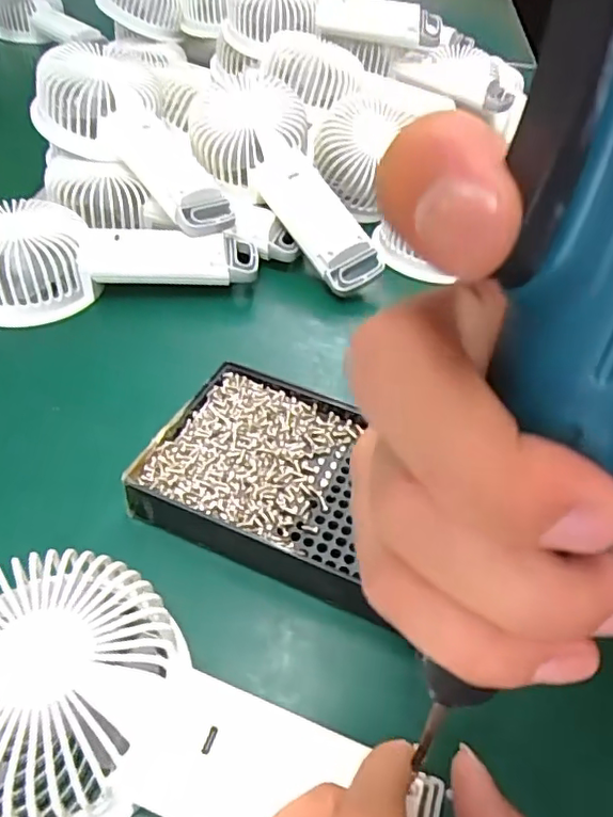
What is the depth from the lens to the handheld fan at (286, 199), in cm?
42.0
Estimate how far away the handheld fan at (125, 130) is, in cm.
41.1
